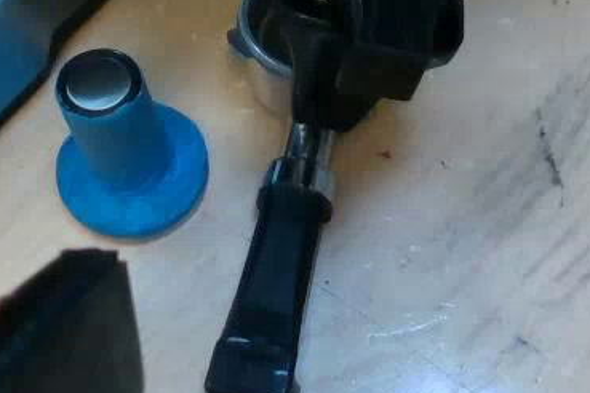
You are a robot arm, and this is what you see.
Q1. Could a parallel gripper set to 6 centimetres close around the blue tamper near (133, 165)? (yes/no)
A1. yes

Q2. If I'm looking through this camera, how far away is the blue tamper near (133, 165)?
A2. It's roughly 12.2 inches from the lens.

